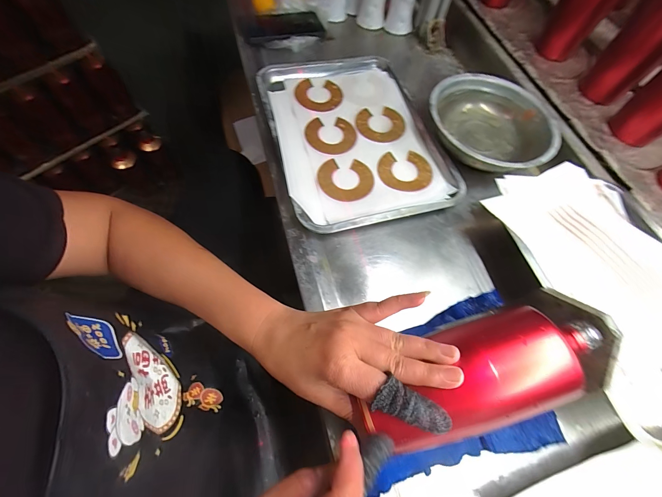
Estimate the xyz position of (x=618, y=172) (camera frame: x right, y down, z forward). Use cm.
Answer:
(45.0, -11.9, 46.2)

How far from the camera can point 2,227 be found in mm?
231

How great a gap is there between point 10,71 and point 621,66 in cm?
142.5

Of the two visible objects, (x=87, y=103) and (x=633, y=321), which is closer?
(x=633, y=321)

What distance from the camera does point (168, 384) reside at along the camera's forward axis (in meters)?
0.274

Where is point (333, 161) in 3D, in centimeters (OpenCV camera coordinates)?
(0.4, -13.7, 46.3)

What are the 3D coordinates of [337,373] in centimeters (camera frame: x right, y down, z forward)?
(0.5, 9.1, 21.5)

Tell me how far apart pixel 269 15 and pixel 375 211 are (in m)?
0.545

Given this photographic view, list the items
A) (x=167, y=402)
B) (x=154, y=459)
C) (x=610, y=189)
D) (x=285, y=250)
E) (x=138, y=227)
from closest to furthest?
(x=154, y=459) < (x=167, y=402) < (x=138, y=227) < (x=610, y=189) < (x=285, y=250)

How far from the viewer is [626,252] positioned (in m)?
0.375

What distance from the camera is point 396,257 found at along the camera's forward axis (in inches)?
15.63

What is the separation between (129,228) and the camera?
300 mm

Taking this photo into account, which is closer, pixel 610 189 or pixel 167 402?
pixel 167 402

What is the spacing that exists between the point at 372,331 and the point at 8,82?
3.984 feet

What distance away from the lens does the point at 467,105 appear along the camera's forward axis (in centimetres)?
50.4

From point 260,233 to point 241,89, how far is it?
615 mm

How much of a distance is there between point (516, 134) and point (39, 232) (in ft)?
2.044

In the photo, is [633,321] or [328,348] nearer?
[328,348]

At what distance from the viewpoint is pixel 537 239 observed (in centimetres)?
38.9

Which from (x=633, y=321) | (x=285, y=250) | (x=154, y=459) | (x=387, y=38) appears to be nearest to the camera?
(x=154, y=459)

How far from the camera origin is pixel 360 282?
0.380 metres

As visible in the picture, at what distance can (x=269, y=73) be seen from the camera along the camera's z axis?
52.3 cm

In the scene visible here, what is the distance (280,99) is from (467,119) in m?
0.328
